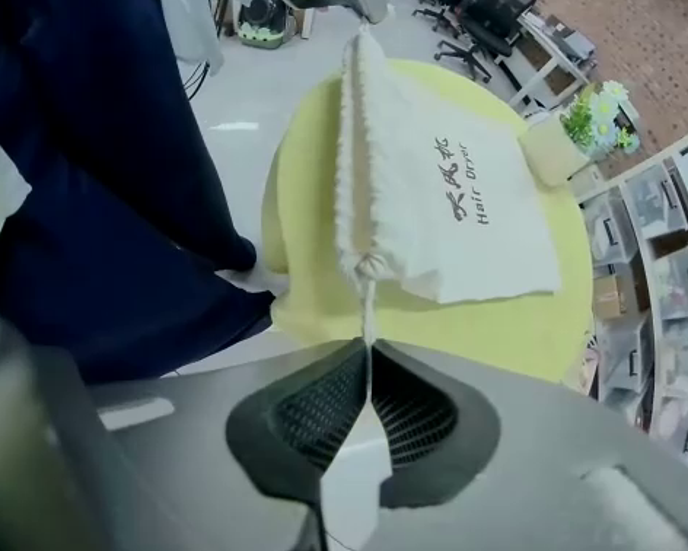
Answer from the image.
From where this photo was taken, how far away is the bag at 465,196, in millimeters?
around 190 mm
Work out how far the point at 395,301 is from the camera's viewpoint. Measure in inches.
around 6.7 in
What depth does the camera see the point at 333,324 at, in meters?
around 0.157 m
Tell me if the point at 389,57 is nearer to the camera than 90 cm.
no
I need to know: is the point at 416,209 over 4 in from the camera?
yes
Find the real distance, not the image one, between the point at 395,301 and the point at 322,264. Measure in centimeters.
around 6.2 cm
